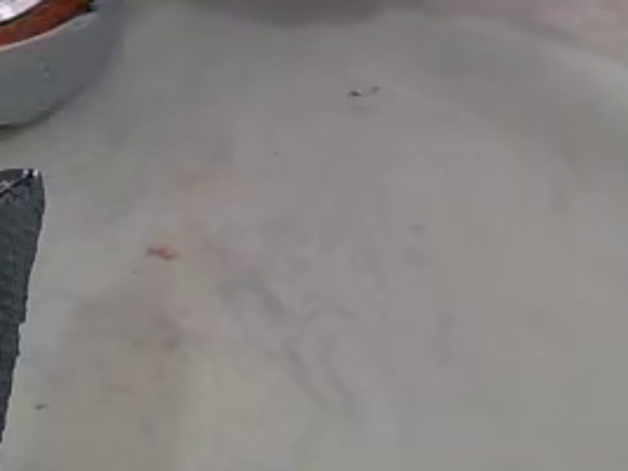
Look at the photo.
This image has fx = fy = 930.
### I need to know: is the surface at column 565, row 174 nearer the camera than the surface at column 146, row 296 is? Reply YES or NO.
NO

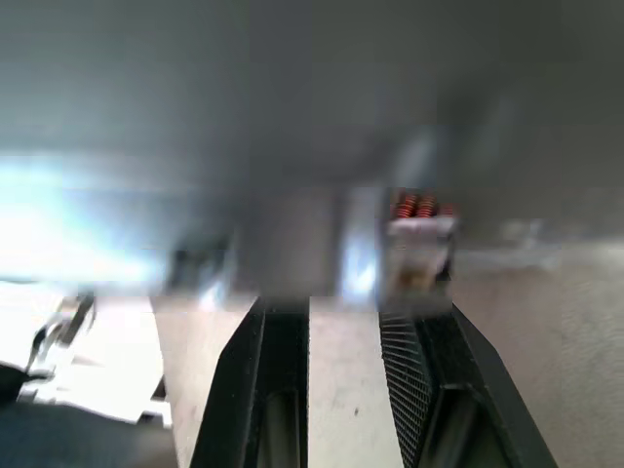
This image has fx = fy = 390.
### I need to know: is the surface at column 300, row 421 nearer the camera than the surface at column 443, row 121 is? Reply YES or NO.
YES

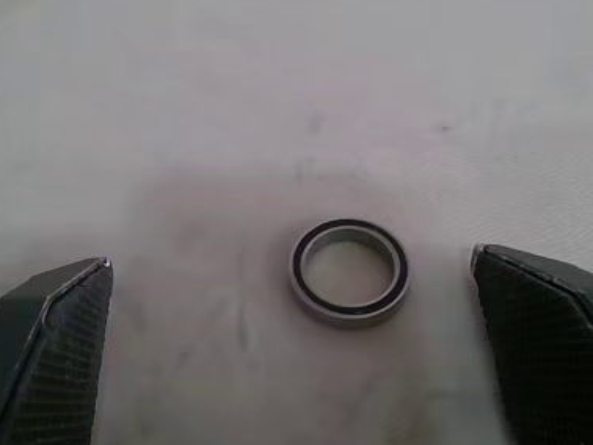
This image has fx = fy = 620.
### I need to know: is the surface at column 32, row 329 nearer the camera than the surface at column 488, row 332 is? Reply YES or NO.
YES

